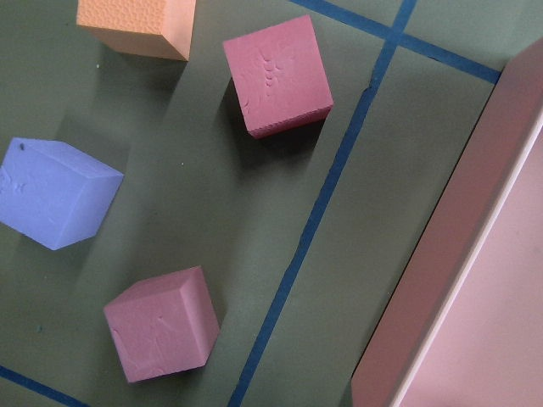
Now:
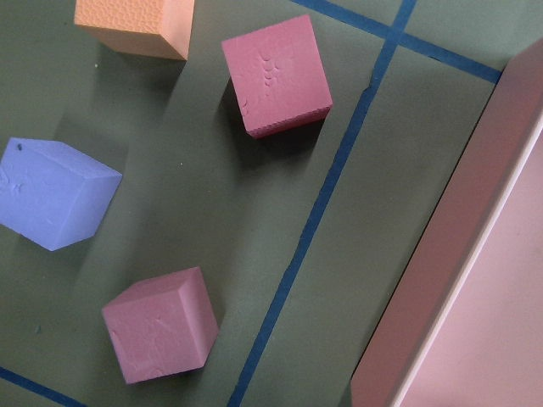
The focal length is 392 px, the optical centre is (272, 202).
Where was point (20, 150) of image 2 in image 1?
[23, 150]
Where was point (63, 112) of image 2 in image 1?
[64, 112]
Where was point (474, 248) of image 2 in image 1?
[474, 246]
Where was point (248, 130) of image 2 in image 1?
[249, 130]
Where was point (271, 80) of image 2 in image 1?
[272, 80]
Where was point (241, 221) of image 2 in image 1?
[242, 221]
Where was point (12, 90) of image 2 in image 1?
[14, 90]
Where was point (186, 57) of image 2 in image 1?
[187, 57]
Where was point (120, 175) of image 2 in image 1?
[121, 175]
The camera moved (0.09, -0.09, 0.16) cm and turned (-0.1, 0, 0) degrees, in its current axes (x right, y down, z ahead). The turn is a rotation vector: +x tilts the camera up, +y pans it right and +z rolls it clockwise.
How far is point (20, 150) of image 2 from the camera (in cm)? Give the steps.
In image 1: (23, 150)
Lens distortion: small
With the camera's turn undone = (23, 150) rotated by (0.1, 0, 0) degrees = (23, 149)
Shift in x = 23 − 20 = 3 px, too small to triangulate
Depth by eye ≈ 27.0 cm
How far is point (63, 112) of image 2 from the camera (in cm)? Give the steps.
In image 1: (64, 112)
Lens distortion: small
With the camera's turn undone = (64, 112) rotated by (0.1, 0, 0) degrees = (64, 111)
Shift in x = 64 − 63 = 1 px, too small to triangulate
Depth by eye ≈ 32.5 cm
